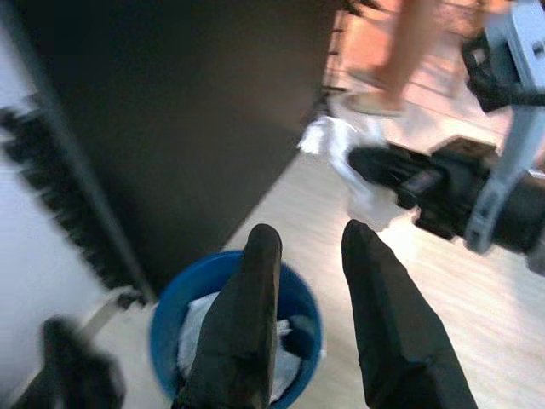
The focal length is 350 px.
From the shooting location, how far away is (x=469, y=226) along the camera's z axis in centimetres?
22.3

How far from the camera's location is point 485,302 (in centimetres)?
93.5

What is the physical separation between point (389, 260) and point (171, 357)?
669mm

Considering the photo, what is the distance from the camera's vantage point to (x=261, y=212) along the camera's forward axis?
1.058m

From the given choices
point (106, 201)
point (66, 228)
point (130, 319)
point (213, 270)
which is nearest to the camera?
point (106, 201)

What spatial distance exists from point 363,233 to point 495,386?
3.133 ft

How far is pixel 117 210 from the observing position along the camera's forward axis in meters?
0.510

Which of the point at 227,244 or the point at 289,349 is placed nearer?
the point at 289,349

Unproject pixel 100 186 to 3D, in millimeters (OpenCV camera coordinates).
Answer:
(-233, -24, 459)

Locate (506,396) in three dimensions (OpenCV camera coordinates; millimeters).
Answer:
(527, 441, 792)

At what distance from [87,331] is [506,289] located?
1.085 m

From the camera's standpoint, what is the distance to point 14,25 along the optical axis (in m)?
0.302

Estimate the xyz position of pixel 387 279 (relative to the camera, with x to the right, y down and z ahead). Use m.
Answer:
(0.024, 0.016, 0.074)

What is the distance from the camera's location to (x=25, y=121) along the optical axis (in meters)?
0.454

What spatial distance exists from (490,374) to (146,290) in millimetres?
817

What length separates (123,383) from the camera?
757mm

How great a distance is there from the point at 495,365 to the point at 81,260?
962 mm

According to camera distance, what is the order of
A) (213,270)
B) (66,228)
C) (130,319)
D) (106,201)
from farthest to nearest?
1. (130,319)
2. (213,270)
3. (66,228)
4. (106,201)

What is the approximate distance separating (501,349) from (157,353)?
81.6cm

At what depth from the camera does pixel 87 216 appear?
593mm

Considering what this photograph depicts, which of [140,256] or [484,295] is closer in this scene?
[140,256]

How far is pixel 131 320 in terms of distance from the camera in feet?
2.740

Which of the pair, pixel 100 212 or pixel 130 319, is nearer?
pixel 100 212
